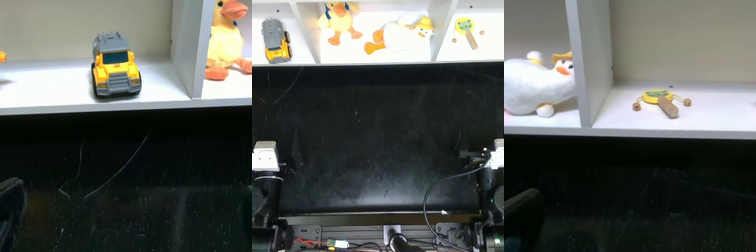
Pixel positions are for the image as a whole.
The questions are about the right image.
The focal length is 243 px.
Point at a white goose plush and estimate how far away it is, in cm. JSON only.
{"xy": [534, 86], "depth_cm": 31.7}
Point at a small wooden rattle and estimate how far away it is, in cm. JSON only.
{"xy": [661, 101], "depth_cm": 37.7}
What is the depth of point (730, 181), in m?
0.360
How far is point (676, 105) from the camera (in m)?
0.390
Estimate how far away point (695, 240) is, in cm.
27.5
